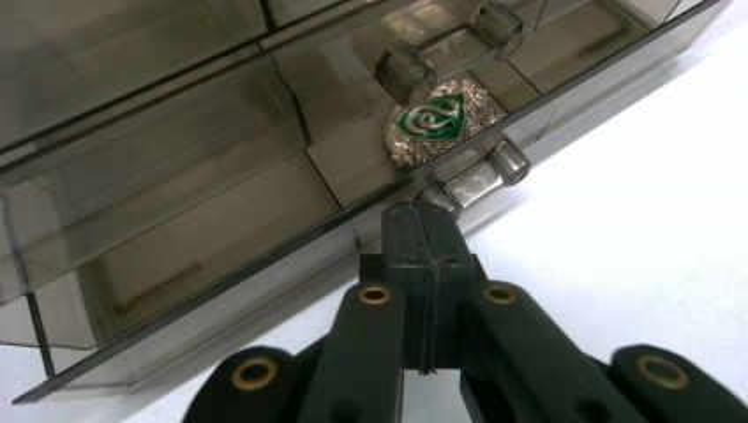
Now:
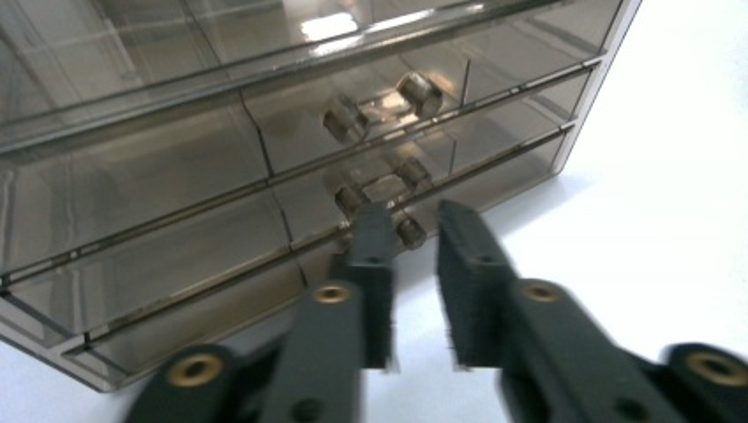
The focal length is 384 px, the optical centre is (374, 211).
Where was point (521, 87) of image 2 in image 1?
out of view
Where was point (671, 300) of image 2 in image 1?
out of view
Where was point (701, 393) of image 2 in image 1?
on the gripper
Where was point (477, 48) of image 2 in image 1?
out of view
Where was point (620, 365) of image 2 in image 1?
on the gripper
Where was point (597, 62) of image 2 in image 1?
out of view
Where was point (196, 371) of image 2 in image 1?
on the gripper
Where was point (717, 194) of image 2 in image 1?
out of view
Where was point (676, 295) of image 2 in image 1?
out of view
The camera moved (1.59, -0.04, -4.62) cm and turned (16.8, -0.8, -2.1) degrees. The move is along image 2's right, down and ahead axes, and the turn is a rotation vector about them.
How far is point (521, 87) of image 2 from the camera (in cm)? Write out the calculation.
In image 1: out of view, so can't triangulate
Estimated depth ≈ 14.9 cm
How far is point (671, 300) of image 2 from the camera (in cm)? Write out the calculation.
In image 1: out of view, so can't triangulate
Estimated depth ≈ 16.5 cm
